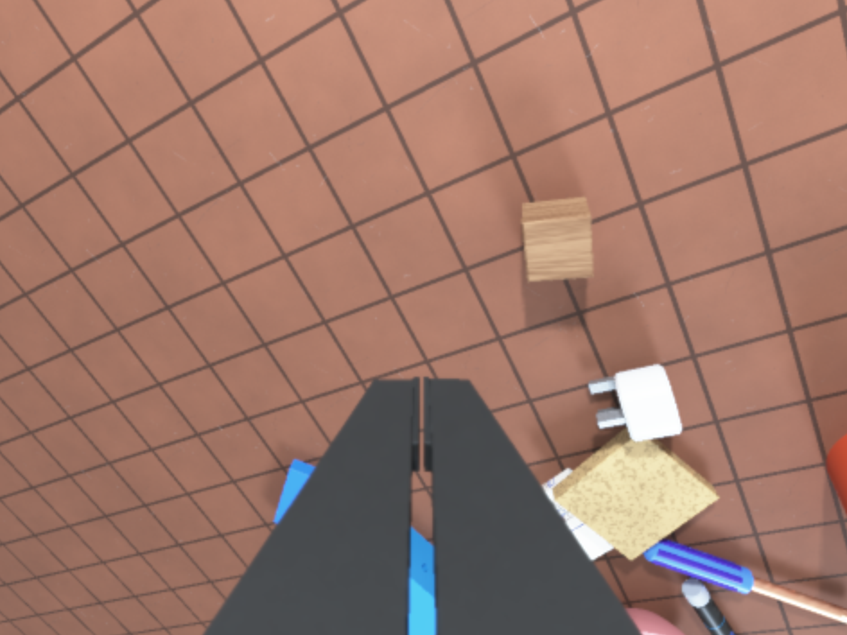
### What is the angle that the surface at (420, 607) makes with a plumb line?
About 90 degrees

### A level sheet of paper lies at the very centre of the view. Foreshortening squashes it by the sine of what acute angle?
About 59 degrees

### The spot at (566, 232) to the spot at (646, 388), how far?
About 10.3 centimeters

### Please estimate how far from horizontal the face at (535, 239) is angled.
About 1 degree

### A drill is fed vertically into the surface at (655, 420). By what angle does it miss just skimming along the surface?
About 90 degrees

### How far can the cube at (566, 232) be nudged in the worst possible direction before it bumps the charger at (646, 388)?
About 7.2 centimeters

